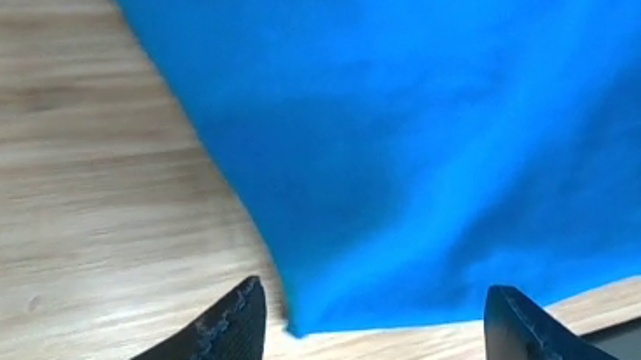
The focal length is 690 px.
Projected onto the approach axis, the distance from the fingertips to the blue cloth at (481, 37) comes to 46 millimeters.
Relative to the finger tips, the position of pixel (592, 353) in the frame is lower.
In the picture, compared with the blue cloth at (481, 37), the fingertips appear lower.
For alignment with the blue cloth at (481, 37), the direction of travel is right.
